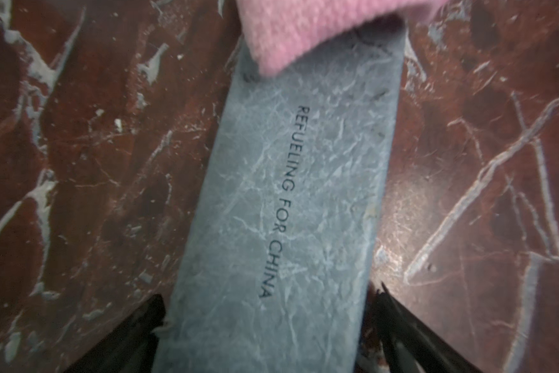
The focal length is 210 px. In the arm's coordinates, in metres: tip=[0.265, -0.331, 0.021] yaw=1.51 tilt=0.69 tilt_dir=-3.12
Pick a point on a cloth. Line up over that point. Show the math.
Cloth: at (290, 20)
Where the gripper would land: (269, 301)
Gap right in the image ≈ 0.010 m
Gap up in the image ≈ 0.087 m
Image right, in the arm's axes = (cos(yaw), sin(yaw)) = (cos(1.51), sin(1.51)) = (0.061, 0.998)
Image up, in the arm's axes = (-sin(yaw), cos(yaw)) = (-0.998, 0.061)
Move = gap right × image right + gap up × image up = 0.010 × (0.061, 0.998) + 0.087 × (-0.998, 0.061) = (-0.086, 0.015) m
Target = tip + move = (0.265, -0.331) + (-0.086, 0.015) = (0.179, -0.316) m
Length of the move = √((-0.086)² + 0.015²) = 0.087 m
Already lined up (within 0.02 m)? 0.087 ≥ 0.02, so no
